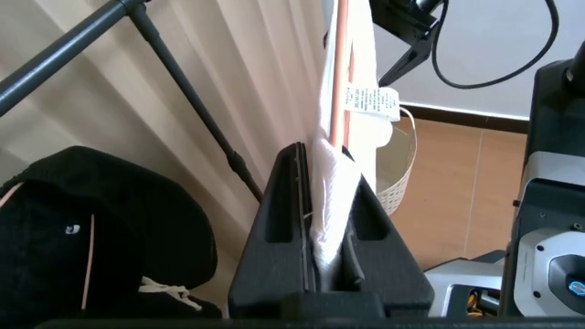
which nearer pixel 468,16 vs pixel 483,179 ... pixel 468,16
pixel 467,221 depth value ... 1227 mm
proximity winner pixel 463,38 vs pixel 487,263 ... pixel 487,263
viewer distance to pixel 45,203 ... 384 mm
pixel 436,87 depth (from camera) ... 1388 mm
distance from pixel 463,38 to pixel 468,16 ... 91 mm
distance between pixel 436,87 and pixel 467,221 ... 625 mm
